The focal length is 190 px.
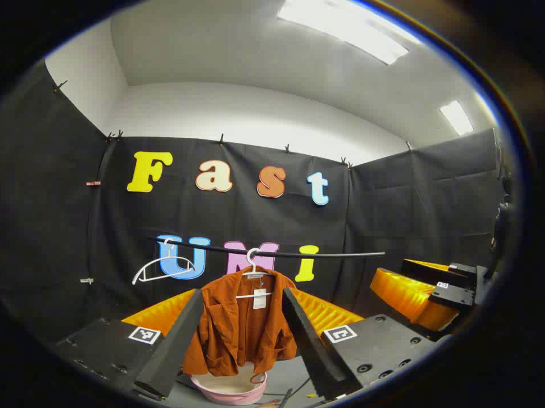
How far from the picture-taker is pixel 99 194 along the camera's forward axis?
0.800 metres

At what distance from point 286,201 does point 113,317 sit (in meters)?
1.624

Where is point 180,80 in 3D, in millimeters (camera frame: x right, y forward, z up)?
(-1056, 1554, 1807)

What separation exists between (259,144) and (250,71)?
1.227 m

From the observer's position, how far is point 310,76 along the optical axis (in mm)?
1520

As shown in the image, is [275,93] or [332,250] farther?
[275,93]

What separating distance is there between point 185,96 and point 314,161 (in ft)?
5.217

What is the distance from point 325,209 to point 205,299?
108.1 centimetres

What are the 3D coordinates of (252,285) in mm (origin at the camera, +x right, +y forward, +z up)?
(-61, 579, -328)

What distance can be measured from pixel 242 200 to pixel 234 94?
151.1cm

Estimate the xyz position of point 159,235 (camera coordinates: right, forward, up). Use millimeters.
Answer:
(-676, 926, -218)

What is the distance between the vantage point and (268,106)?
1764mm

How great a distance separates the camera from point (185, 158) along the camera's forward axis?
1.078 metres

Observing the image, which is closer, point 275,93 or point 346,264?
point 346,264

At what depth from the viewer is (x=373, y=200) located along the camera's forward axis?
46.94 inches

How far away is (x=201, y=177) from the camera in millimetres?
1093

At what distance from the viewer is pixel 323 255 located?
1.832 feet

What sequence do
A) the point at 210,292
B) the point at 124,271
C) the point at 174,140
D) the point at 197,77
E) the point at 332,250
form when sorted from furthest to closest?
the point at 197,77 → the point at 332,250 → the point at 174,140 → the point at 124,271 → the point at 210,292

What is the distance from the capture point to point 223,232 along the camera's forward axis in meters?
1.074

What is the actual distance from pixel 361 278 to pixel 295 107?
6.685ft

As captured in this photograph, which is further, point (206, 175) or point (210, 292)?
point (206, 175)

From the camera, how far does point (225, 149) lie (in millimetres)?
1198

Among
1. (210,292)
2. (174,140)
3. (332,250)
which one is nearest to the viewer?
(210,292)
